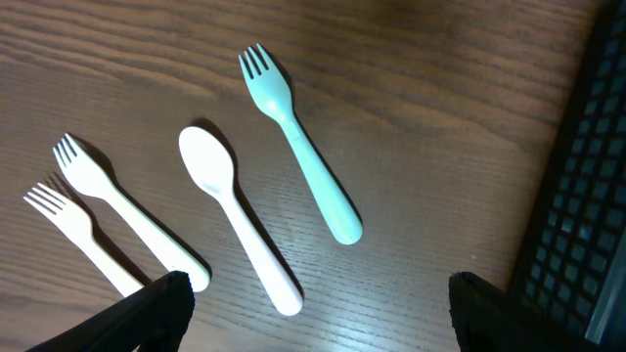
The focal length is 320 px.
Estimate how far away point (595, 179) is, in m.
0.18
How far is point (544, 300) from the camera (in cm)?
20.0
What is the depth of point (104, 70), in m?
0.24
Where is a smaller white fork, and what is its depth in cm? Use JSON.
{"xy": [60, 209], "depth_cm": 24.8}
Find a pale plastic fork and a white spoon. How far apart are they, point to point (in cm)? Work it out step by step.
Pale plastic fork: at (266, 82), depth ≈ 22.2 cm
White spoon: at (205, 154), depth ≈ 23.1 cm
Difference across the image ≈ 6.8 cm
Depth difference = 23.1 - 22.2 = 0.9 cm
Straight-line distance = sqrt(difference across the image^2 + depth difference^2) = sqrt(6.8^2 + 0.9^2) = 6.9 cm
